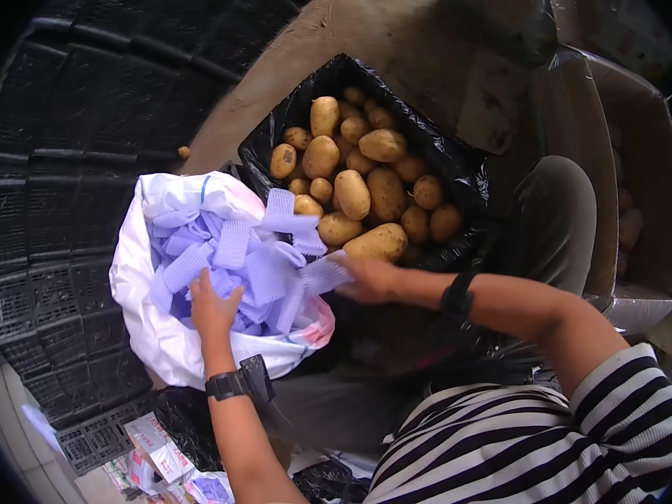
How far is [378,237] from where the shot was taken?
0.475 m

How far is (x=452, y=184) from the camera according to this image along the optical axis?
39.5 centimetres

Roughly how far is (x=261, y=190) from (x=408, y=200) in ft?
1.050

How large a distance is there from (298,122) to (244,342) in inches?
18.98

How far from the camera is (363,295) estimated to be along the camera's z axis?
0.363m

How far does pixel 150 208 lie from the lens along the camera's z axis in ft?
1.335

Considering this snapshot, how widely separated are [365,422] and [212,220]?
46.9 centimetres

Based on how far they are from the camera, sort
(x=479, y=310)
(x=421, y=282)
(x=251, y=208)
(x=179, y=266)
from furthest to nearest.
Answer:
(x=251, y=208) > (x=179, y=266) > (x=421, y=282) > (x=479, y=310)

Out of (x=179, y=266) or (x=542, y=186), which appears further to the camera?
(x=179, y=266)

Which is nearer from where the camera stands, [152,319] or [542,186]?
[542,186]

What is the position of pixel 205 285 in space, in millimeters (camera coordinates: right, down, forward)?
(-219, 55, 391)

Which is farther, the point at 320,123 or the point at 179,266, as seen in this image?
the point at 320,123

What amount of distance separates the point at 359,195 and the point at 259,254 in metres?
0.223

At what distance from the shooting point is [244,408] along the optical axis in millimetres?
288

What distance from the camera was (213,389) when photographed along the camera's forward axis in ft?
0.935

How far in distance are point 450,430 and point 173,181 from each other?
56.0cm

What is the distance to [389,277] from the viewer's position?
33.0cm

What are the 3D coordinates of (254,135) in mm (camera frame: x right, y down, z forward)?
(-194, -275, 544)

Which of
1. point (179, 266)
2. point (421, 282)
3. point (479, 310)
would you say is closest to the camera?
point (479, 310)

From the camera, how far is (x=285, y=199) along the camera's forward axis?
535mm

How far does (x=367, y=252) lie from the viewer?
0.476m

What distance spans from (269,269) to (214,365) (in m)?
0.215

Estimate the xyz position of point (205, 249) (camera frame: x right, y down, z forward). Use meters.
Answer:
(-0.253, -0.007, 0.456)
